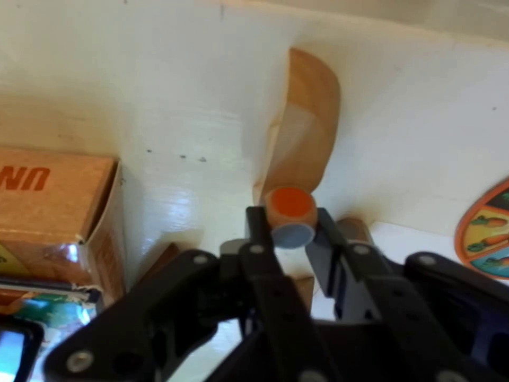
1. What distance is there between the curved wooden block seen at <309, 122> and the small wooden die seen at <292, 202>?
~3.2 cm
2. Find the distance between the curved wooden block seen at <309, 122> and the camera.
~13.9 cm
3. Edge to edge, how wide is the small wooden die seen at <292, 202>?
~1.9 cm
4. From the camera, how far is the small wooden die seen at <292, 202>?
~15.1 cm
